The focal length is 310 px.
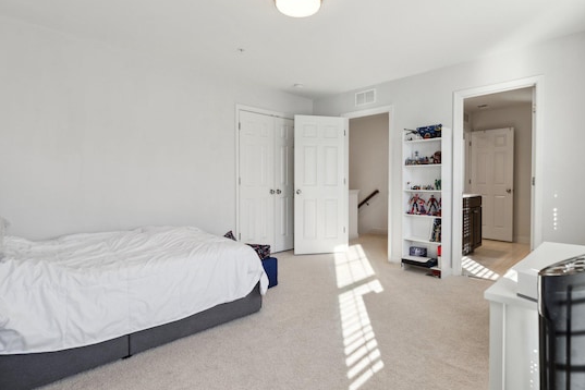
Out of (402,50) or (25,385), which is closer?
(25,385)

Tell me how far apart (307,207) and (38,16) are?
3574 millimetres

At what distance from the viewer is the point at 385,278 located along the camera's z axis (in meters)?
3.64

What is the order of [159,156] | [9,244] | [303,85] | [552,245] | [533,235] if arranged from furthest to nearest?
1. [303,85]
2. [159,156]
3. [533,235]
4. [9,244]
5. [552,245]

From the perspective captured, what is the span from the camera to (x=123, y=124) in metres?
3.44

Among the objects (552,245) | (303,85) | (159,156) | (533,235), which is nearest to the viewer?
(552,245)

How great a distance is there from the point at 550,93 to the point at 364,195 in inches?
171

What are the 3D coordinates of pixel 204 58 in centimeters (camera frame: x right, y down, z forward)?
(-99, -156, 361)

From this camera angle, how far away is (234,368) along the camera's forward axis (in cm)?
199

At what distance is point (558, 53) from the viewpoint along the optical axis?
9.34 ft

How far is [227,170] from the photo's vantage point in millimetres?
4271

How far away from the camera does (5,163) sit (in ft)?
9.37

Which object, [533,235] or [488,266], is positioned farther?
[488,266]

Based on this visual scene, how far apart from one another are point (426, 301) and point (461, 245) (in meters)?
1.22

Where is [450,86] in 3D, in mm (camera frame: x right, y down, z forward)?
(1926, -1319, 3670)

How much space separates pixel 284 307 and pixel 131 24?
288cm

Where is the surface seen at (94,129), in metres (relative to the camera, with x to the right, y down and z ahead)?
(-1.97, -0.67, 3.26)

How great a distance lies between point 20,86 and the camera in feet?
9.50

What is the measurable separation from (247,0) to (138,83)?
1748 millimetres

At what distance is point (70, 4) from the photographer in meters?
2.58

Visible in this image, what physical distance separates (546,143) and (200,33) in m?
3.52

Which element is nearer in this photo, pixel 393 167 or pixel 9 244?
pixel 9 244

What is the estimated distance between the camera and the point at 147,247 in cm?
270
